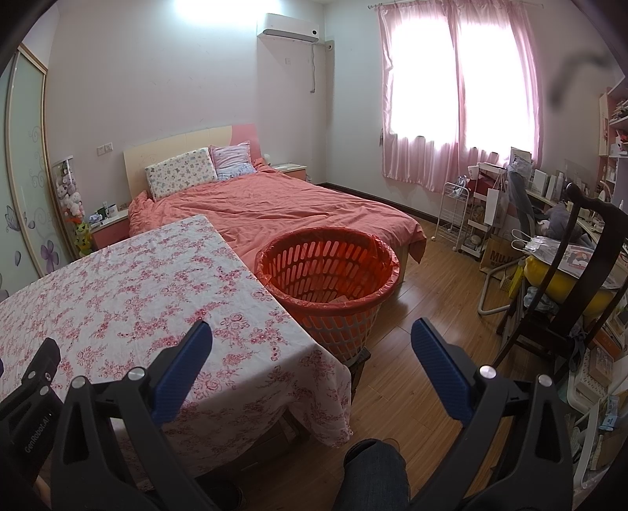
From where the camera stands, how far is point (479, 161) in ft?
5.612

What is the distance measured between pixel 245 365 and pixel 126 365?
17.4 centimetres

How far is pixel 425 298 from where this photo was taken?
1411 mm

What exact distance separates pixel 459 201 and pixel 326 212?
1.568m

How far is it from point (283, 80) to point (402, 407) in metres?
3.315

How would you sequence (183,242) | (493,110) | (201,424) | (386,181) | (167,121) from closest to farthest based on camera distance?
(201,424)
(183,242)
(493,110)
(167,121)
(386,181)

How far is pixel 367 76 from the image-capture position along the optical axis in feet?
7.592

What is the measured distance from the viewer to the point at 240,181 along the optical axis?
2045 millimetres

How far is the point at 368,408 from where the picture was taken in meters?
0.828

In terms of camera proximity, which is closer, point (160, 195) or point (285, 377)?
point (285, 377)

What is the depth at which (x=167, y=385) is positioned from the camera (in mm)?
64

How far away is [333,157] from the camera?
10.523ft

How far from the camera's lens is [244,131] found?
236.0 centimetres

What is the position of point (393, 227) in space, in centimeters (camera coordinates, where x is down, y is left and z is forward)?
(-15.5, -42.0, 120.6)

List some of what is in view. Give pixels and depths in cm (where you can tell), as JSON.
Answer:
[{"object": "coral cover", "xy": [283, 212], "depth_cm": 138.3}, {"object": "cluttered desk", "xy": [588, 228]}, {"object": "dark wooden chair", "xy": [565, 283]}, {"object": "orange slatted basket", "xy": [327, 275], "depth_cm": 62.6}]

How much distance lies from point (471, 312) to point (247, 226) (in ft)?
4.683

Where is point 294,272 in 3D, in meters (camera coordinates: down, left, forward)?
(0.038, 0.043, 0.594)

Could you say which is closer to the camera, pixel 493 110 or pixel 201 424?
pixel 201 424
